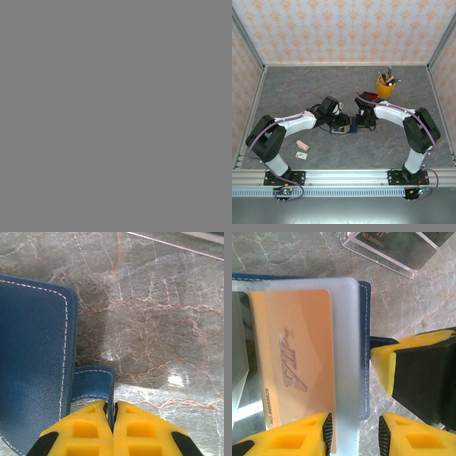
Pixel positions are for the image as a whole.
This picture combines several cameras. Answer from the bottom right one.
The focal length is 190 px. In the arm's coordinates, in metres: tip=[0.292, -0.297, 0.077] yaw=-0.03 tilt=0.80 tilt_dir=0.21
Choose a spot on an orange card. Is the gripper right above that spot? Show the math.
Orange card: at (296, 364)
Going straight down, the gripper lands at: (350, 417)
Gap right in the image ≈ -0.011 m
Gap up in the image ≈ 0.025 m
Image right, in the arm's axes = (cos(yaw), sin(yaw)) = (cos(-0.03), sin(-0.03)) = (1.000, -0.030)
Image up, in the arm's axes = (-sin(yaw), cos(yaw)) = (0.030, 1.000)
Move = gap right · image right + gap up · image up = -0.011 · (1.000, -0.030) + 0.025 · (0.030, 1.000) = (-0.010, 0.025) m
New position = tip + move = (0.292, -0.297) + (-0.010, 0.025) = (0.282, -0.272) m
Length of the move = √((-0.010)² + 0.025²) = 0.027 m
Lined up (within 0.02 m)? 0.027 ≥ 0.02, so no
